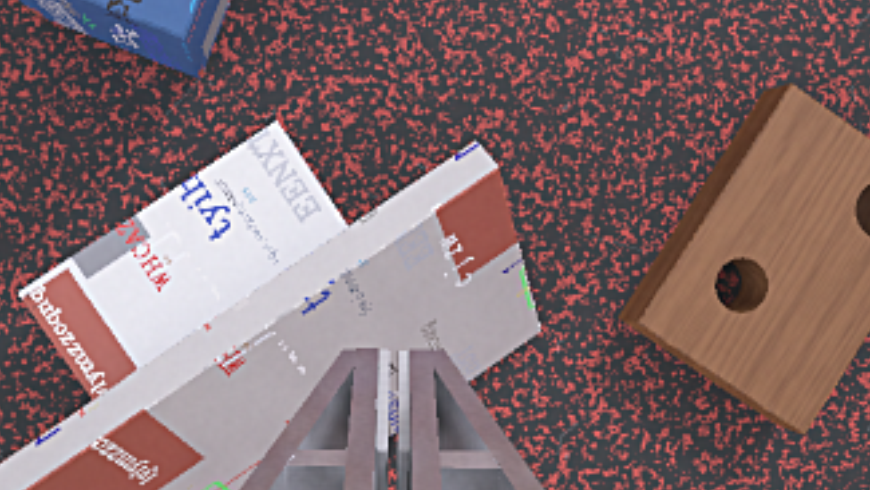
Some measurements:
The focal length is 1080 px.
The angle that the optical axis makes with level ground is 81 degrees.
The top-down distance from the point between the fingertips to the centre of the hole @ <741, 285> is 13.1 cm.
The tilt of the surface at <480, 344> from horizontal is 55 degrees.
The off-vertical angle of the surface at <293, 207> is 90 degrees.
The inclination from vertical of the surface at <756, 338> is 90 degrees.
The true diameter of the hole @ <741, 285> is 1.7 cm.
